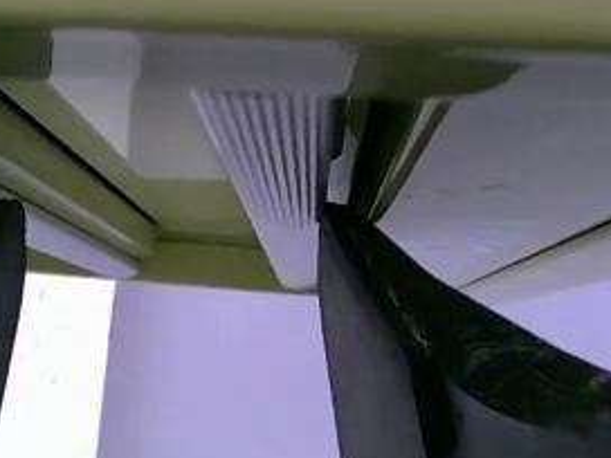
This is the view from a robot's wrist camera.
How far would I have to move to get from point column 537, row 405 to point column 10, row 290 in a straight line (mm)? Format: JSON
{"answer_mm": 90}
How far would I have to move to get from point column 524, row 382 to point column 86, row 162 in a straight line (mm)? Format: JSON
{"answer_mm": 143}
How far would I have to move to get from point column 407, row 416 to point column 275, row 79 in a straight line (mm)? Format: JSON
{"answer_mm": 35}
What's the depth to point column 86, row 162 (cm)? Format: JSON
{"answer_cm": 20.1}
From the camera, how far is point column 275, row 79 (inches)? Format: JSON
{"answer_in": 2.6}
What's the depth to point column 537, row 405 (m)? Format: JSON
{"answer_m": 0.071}
